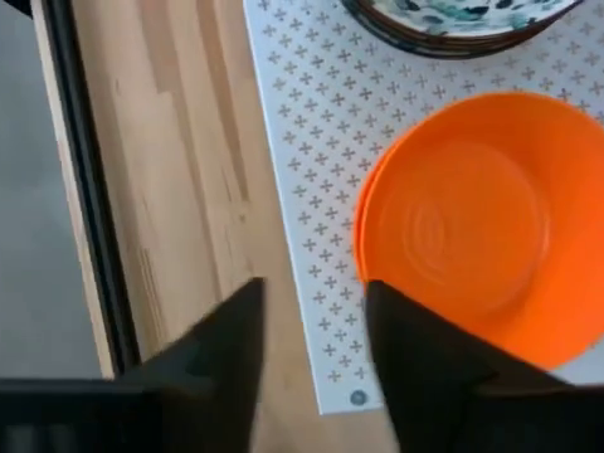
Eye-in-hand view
[INFO] TCP lateral offset to the orange bowls at (503, 215): 10.0 centimeters right
